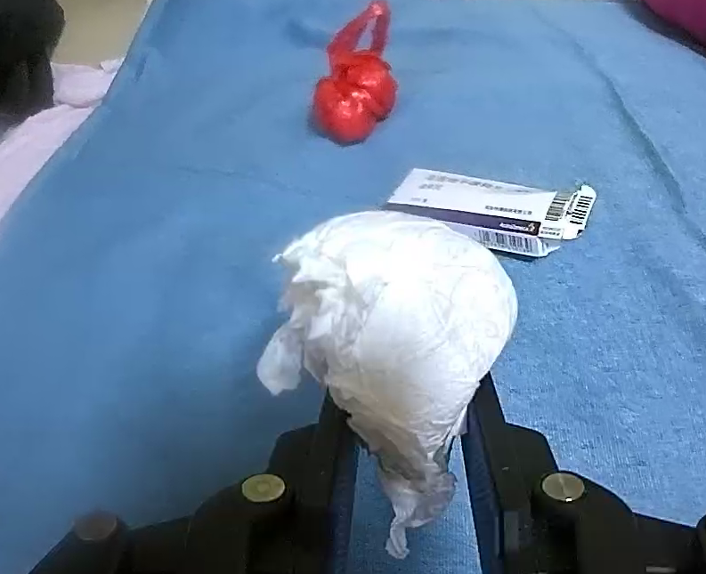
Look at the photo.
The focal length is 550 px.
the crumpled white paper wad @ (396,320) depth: 3.8 in.
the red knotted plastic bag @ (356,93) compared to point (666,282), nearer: Point (666,282).
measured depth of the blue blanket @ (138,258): 13.4 in.
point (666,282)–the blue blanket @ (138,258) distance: 12.7 in.
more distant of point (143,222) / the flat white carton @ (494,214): Point (143,222).
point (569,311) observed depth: 10.6 in.
